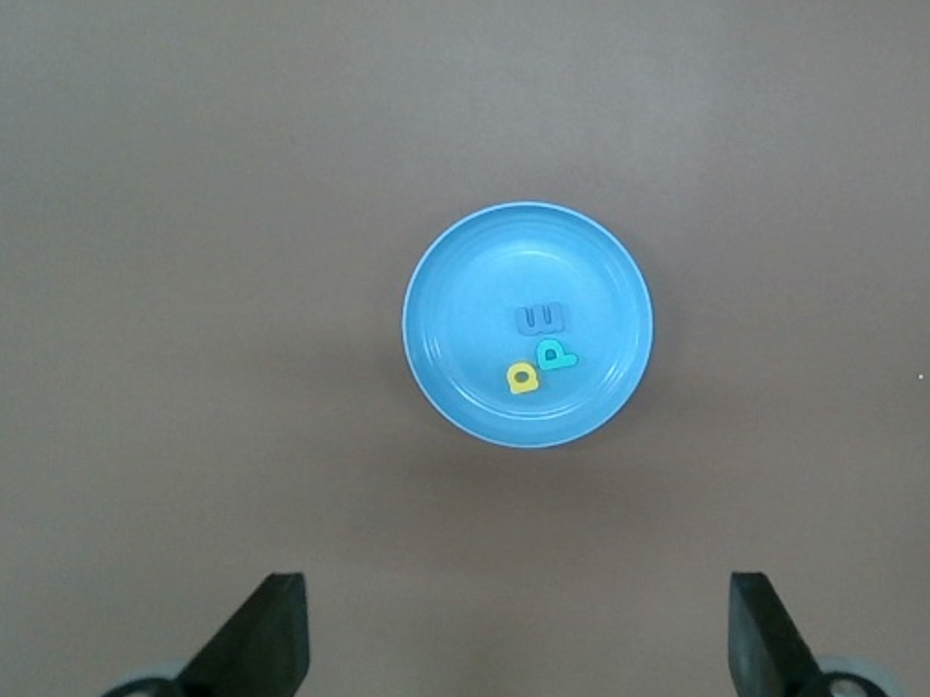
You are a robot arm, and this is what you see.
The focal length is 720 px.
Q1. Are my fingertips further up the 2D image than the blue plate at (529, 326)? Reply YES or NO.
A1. NO

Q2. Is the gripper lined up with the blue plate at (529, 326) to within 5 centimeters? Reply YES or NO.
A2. YES

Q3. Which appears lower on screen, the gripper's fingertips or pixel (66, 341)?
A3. the gripper's fingertips

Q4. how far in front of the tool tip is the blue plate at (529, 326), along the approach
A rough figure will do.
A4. 17 inches

